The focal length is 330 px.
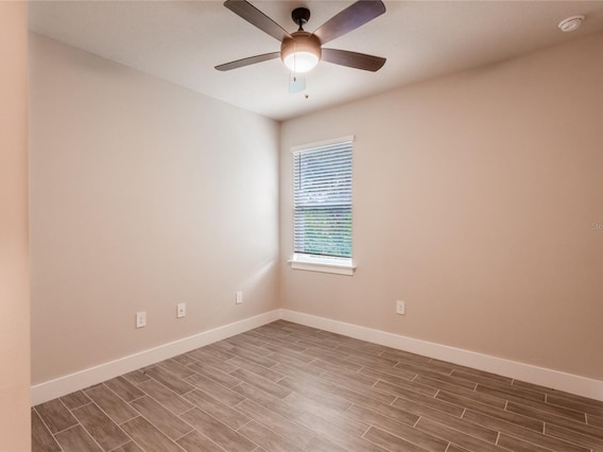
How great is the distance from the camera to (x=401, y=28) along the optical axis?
7.31 ft

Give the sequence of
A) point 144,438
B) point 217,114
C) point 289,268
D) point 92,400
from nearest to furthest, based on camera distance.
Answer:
1. point 144,438
2. point 92,400
3. point 217,114
4. point 289,268

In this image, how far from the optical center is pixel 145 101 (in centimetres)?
283

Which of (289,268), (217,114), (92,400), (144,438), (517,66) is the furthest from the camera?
(289,268)

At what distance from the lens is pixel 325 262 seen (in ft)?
12.6

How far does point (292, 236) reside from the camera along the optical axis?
13.6 ft

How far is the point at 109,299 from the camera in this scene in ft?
8.57

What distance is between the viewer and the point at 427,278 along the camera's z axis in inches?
123

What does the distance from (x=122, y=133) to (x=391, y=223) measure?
2.59m

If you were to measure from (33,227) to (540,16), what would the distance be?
3.63 metres

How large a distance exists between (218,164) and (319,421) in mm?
2539

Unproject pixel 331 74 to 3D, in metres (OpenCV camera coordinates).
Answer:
(0.26, -1.33, 2.89)

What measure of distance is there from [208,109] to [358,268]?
2296 millimetres

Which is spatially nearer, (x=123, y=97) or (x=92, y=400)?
(x=92, y=400)

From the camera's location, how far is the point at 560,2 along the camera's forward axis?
201 centimetres

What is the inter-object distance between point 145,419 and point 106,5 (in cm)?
257

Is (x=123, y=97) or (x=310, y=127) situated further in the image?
(x=310, y=127)

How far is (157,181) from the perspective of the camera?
9.61 feet

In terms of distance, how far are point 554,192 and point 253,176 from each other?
2.83 metres

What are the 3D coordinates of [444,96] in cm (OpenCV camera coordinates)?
(128, -117, 300)

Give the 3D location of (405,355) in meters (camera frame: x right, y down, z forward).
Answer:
(0.96, 1.22, 3.11)

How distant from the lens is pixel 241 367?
2801 millimetres

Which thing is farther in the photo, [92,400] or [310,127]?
[310,127]
